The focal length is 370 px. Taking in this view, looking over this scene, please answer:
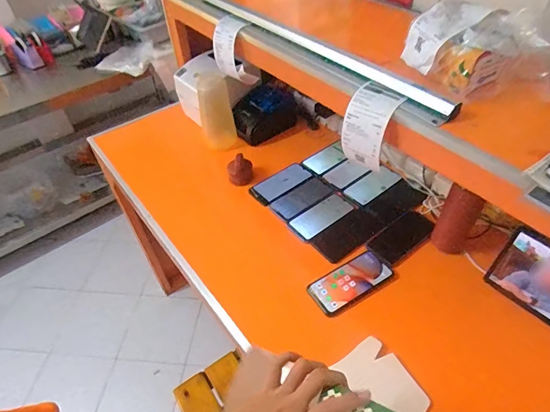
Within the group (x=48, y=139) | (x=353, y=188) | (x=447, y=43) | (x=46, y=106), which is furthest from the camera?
(x=48, y=139)

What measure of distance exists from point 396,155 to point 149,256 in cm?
103.0

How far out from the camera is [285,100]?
43.21 inches

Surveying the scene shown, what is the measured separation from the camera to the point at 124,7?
1613mm

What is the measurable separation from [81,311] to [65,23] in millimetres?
1288

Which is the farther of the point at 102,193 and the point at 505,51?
the point at 102,193

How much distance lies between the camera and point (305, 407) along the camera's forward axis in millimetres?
391

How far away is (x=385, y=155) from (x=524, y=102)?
38.9cm

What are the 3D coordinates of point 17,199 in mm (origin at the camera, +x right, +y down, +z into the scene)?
(-1208, -29, 1756)

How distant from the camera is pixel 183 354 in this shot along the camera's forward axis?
4.837 ft

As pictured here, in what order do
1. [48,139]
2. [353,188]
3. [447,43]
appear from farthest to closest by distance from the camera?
1. [48,139]
2. [353,188]
3. [447,43]

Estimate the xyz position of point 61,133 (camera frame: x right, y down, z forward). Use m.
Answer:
(-1.038, -0.351, 1.814)

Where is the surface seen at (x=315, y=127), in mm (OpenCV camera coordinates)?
(119, -228, 1090)

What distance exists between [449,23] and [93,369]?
5.218ft

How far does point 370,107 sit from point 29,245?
1756 mm

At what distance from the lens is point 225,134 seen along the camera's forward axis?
1067 mm

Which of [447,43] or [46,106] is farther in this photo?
[46,106]

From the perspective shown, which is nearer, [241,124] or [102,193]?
[241,124]

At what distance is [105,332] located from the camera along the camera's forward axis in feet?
5.03

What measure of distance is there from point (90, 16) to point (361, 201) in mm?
1278

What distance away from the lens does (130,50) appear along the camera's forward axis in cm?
151.8

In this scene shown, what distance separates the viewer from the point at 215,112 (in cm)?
101.7

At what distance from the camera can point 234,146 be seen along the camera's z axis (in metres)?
1.08
